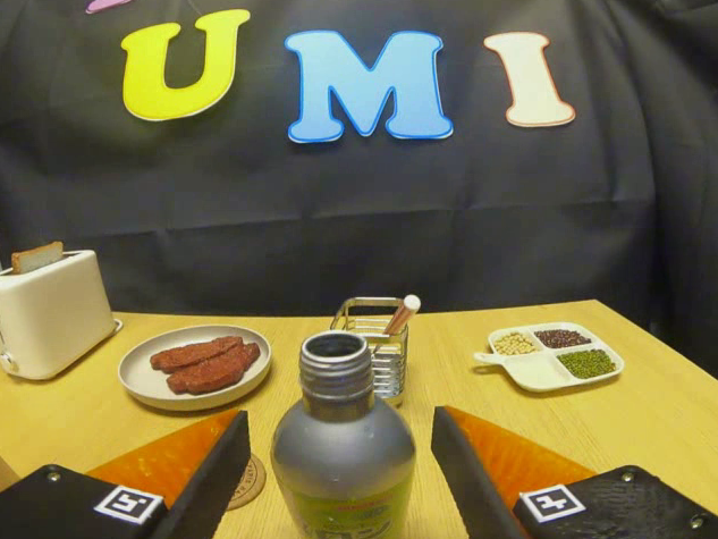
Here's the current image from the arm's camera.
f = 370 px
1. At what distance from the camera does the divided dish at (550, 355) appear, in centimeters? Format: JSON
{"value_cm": 41.0}
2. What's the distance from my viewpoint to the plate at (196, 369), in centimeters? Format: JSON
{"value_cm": 39.8}
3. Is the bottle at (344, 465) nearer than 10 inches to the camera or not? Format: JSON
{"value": true}
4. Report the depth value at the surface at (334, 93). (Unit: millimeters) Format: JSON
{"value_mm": 630}
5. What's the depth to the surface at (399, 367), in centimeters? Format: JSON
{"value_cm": 36.1}
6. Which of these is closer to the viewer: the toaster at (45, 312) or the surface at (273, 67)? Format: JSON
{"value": "toaster at (45, 312)"}
